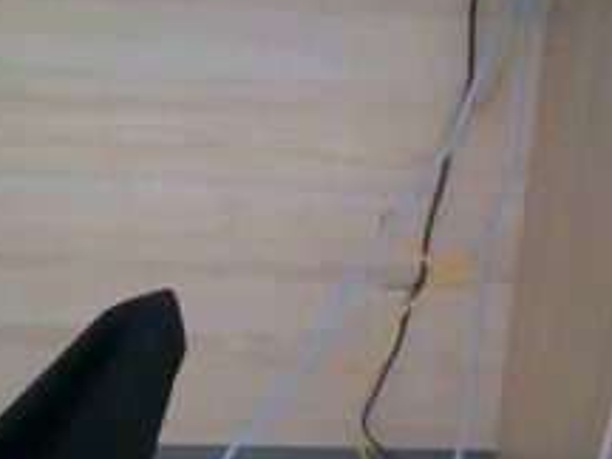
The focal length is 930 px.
**Question:** Do you think the surface at x=406, y=454 or the surface at x=188, y=196 is closer to the camera?
A) the surface at x=406, y=454 B) the surface at x=188, y=196
**Answer:** B)

**Question:** please estimate depth for the surface at x=29, y=358
A) 169.4 cm B) 117.9 cm C) 82.0 cm
**Answer:** B)

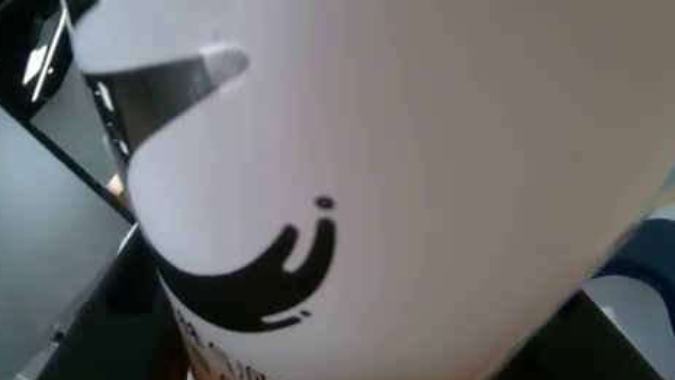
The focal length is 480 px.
**Question:** Do you think the surface at x=135, y=364 or the surface at x=37, y=226 is closer to the camera?
A) the surface at x=135, y=364 B) the surface at x=37, y=226
**Answer:** A)

**Question:** please estimate depth for the surface at x=569, y=329
A) 12.3 cm B) 8.3 cm
**Answer:** B)

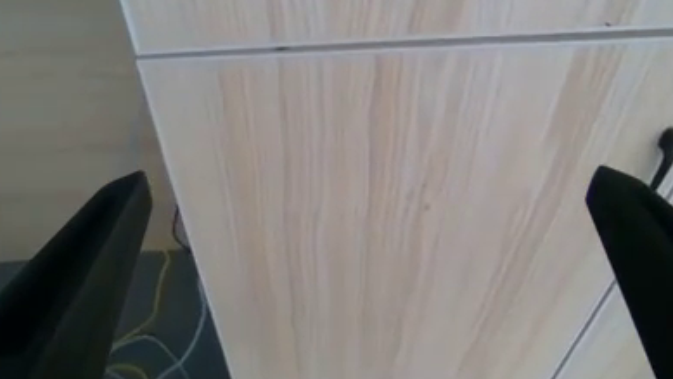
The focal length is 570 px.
**Question:** please estimate depth for the surface at x=391, y=132
A) 32.8 cm B) 48.4 cm
**Answer:** B)

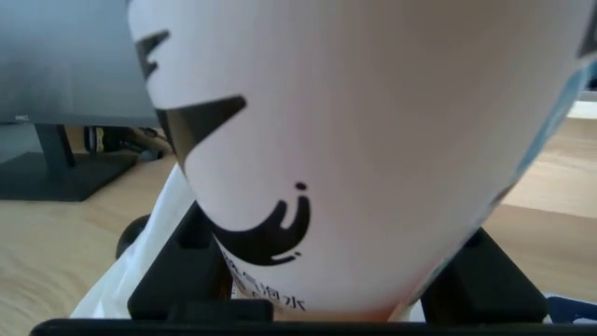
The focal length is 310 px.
**Question:** please estimate depth for the bottle @ x=354, y=148
A) 4.9 cm B) 20.7 cm C) 12.8 cm D) 7.9 cm
**Answer:** A)

